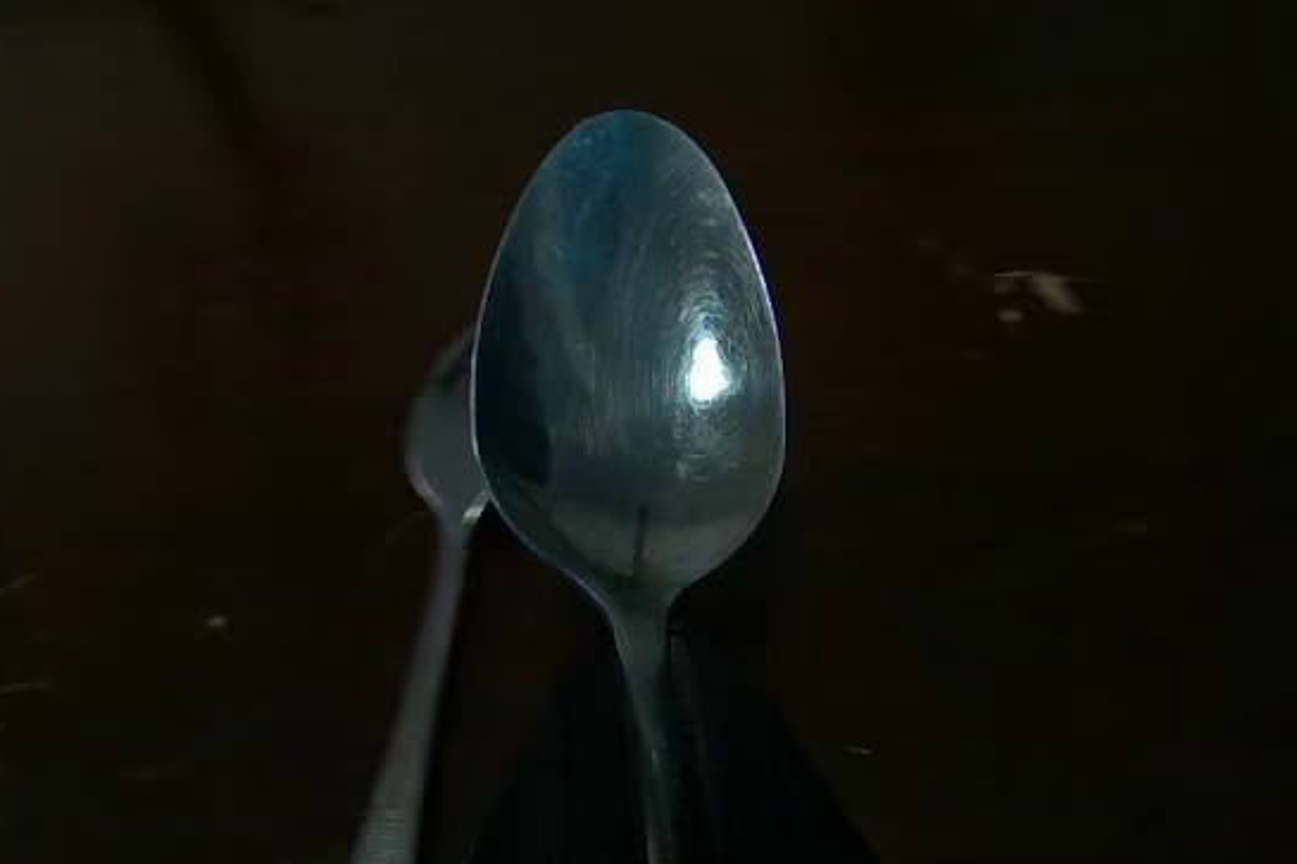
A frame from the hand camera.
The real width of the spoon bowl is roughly 1.6 inches.
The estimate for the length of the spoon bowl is 2.5 inches.
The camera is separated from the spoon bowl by 4.7 inches.
